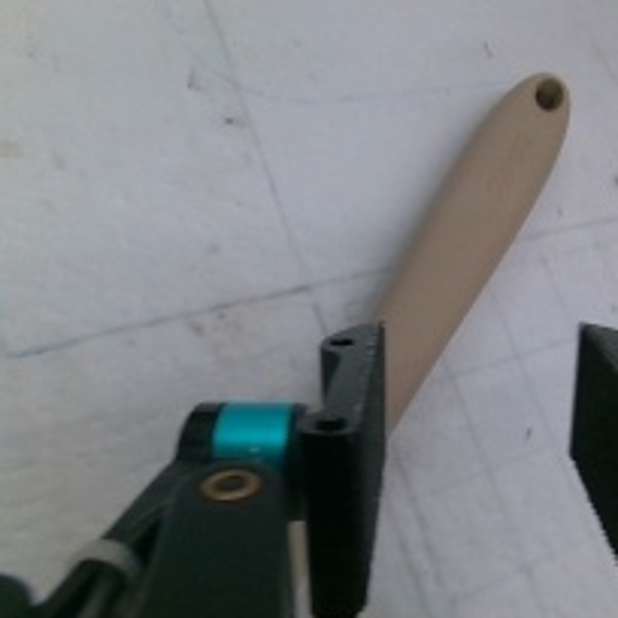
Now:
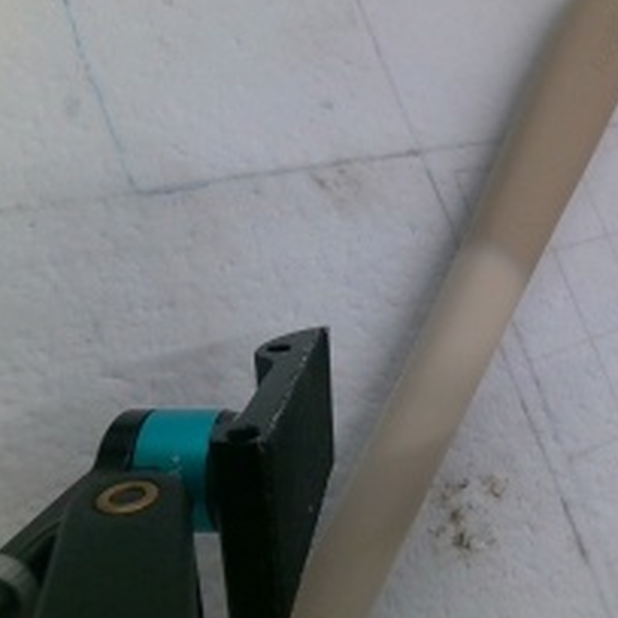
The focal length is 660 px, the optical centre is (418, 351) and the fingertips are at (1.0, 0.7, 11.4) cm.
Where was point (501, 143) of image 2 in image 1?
[399, 265]
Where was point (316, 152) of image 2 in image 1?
[196, 299]
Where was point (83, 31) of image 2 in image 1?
out of view
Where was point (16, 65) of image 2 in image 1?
out of view
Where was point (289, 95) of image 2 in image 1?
[173, 244]
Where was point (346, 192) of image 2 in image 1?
[224, 336]
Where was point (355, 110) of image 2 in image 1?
[242, 252]
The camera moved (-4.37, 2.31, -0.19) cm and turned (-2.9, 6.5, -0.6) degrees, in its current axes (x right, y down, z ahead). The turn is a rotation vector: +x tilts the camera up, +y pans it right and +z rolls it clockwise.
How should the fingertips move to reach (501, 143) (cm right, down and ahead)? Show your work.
Same point in image 1: (399, 265)
Lens distortion: small
Without the rotation = (399, 265) rotated by (2.9, -6.5, 0.6) degrees = (324, 229)
Disparity in x = 324 − 501 = -177 px
Pixels from centre = 324 − 418 = -94 px
Depth = (focal length × move right − pixels from centre × move ahead) / disparity = (660 × (-4.37) − (-94) × (-0.19)) / (-177) = (-2884.2 − 17.86) / (-177) = -2902.06 / (-177) = 16.4 cm
Right of the camera = (x − centre x) × depth / focal length = (501 − 418) × 16.4 / 660 = 2.1 cm
Down from the camera = (y − centre y) × depth / focal length = (143 − 351) × 16.4 / 660 = -5.2 cm
Offset = (right, down, depth) − fingertips = (2.1, -5.2, 16.4) − (1.0, 0.7, 11.4) = (1.1, -5.9, 5.0) cm
If I closed now, would that point be between the fingertips? no
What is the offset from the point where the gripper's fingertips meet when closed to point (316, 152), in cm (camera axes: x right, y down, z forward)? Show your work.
Same point in image 1: (196, 299)
Lens distortion: small
Without the rotation = (196, 299) rotated by (2.9, -6.5, 0.6) degrees = (108, 259)
Disparity in x = 108 − 316 = -208 px
Pixels from centre = 108 − 418 = -310 px
Depth = (focal length × move right − pixels from centre × move ahead) / disparity = (660 × (-4.37) − (-310) × (-0.19)) / (-208) = (-2884.2 − 58.9) / (-208) = -2943.1 / (-208) = 14.1 cm
Right of the camera = (x − centre x) × depth / focal length = (316 − 418) × 14.1 / 660 = -2.2 cm
Down from the camera = (y − centre y) × depth / focal length = (152 − 351) × 14.1 / 660 = -4.3 cm
Offset = (right, down, depth) − fingertips = (-2.2, -4.3, 14.1) − (1.0, 0.7, 11.4) = (-3.2, -5.0, 2.7) cm
If I closed now, would that point be between the fingertips? no
